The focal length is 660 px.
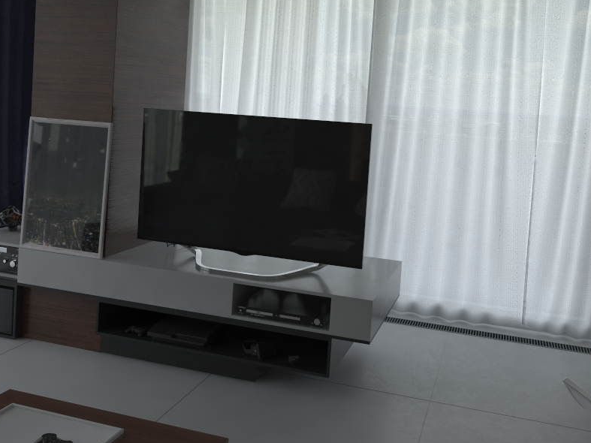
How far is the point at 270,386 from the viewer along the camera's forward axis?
10.9 ft

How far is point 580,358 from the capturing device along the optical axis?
13.0 ft

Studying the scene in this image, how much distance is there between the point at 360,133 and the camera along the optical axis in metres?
3.15

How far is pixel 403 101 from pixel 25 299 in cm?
261

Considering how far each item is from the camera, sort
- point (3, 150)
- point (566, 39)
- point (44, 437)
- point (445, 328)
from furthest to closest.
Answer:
1. point (3, 150)
2. point (445, 328)
3. point (566, 39)
4. point (44, 437)

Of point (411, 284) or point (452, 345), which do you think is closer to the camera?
point (452, 345)

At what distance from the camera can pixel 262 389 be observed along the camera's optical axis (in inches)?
129

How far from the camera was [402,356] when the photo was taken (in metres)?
3.81

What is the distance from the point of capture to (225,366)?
3.38 meters

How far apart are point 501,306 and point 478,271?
263 millimetres

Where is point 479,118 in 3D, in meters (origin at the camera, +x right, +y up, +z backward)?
(1.20, 0.67, -4.27)

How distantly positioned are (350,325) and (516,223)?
1.73 m

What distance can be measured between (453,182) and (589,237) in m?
0.89

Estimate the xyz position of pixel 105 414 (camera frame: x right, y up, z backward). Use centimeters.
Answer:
(-60, -60, -220)

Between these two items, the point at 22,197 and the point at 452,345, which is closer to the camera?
the point at 452,345

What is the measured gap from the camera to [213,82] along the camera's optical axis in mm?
4808

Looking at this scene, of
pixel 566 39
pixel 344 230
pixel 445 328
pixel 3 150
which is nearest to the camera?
pixel 344 230

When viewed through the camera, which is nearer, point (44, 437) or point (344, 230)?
point (44, 437)

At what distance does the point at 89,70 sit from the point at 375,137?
1966 mm

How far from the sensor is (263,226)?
3.37 metres

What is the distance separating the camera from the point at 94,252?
3.47 metres

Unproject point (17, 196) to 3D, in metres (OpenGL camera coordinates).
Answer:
(-2.17, 0.20, -5.22)

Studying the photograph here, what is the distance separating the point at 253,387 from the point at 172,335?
1.58 feet
